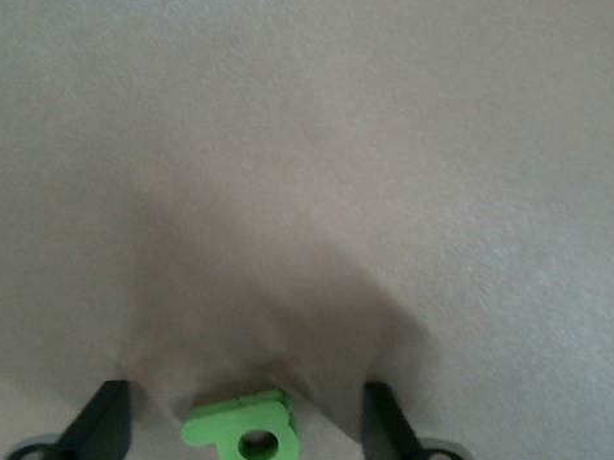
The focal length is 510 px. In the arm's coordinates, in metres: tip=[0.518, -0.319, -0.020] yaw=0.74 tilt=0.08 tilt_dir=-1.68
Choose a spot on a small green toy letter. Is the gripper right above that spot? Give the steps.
Small green toy letter: at (251, 430)
Where the gripper would land: (245, 419)
Gap right in the picture ≈ 0.004 m
Gap up in the picture ≈ 0.007 m (measured parallel to the ground, though from here the point appears below the landing spot)
Picture right, in the arm's axes = (cos(yaw), sin(yaw)) = (cos(0.74), sin(0.74)) = (0.738, 0.674)
Picture up, in the arm's axes = (-sin(yaw), cos(yaw)) = (-0.674, 0.738)
Move = gap right × picture right + gap up × picture up = 0.004 × (0.738, 0.674) + 0.007 × (-0.674, 0.738) = (-0.002, 0.008) m
Target = tip + move = (0.518, -0.319) + (-0.002, 0.008) = (0.516, -0.311) m
Distance to move = √((-0.002)² + 0.008²) = 0.008 m
Lined up (within 0.02 m)? 0.008 < 0.02, so yes
